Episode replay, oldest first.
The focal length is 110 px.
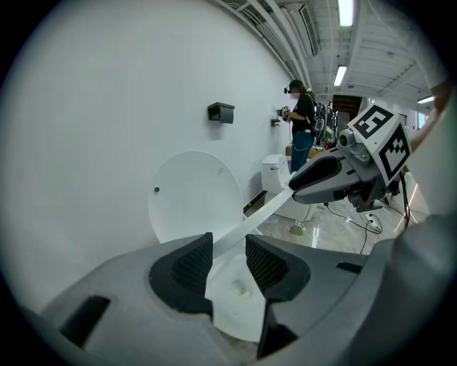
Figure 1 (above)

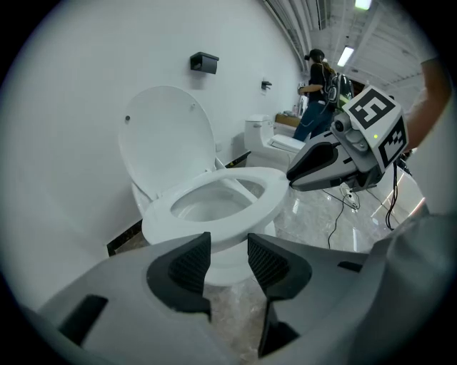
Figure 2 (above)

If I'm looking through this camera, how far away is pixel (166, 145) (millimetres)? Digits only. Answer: 370
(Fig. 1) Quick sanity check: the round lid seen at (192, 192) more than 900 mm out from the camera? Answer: No.
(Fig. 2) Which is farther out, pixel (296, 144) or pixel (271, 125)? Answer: pixel (271, 125)
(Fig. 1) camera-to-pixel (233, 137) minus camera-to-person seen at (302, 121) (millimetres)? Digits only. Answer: -198
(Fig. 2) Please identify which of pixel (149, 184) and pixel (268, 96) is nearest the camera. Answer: pixel (149, 184)
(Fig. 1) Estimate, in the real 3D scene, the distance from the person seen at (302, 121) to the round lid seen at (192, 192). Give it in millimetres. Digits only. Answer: 1523
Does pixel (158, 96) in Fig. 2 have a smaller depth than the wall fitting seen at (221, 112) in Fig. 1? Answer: Yes.
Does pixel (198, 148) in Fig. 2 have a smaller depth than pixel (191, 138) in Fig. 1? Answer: Yes.
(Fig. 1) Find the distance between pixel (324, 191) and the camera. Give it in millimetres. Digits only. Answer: 114
